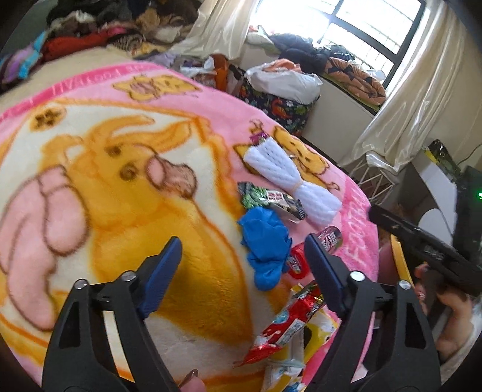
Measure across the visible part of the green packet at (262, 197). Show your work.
Real size ≈ 7.3 cm
Edges: (239, 193), (302, 206)
Apparent size = sqrt((302 - 239)^2 + (206 - 193)^2) = 64 px
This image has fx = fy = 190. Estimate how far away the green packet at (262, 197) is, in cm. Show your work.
Distance from the camera = focal length * real size / apparent size = 190 * 7.3 / 64 = 21.7 cm
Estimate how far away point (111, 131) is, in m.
0.214
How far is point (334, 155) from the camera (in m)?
1.421
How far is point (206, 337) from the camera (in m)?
0.105
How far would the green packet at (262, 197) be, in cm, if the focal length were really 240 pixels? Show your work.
Distance from the camera = focal length * real size / apparent size = 240 * 7.3 / 64 = 27.4 cm
